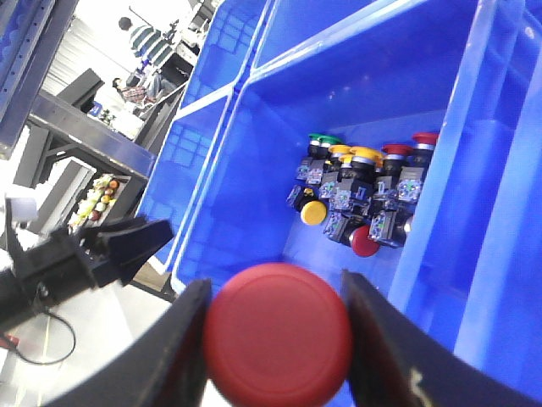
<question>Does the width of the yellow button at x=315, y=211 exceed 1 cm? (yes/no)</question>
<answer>yes</answer>
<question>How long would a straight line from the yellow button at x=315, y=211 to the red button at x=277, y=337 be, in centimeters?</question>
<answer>48.9 cm</answer>
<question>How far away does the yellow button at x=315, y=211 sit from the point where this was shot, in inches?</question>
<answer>22.5 in</answer>
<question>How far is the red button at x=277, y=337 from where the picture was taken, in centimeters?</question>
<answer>8.7 cm</answer>
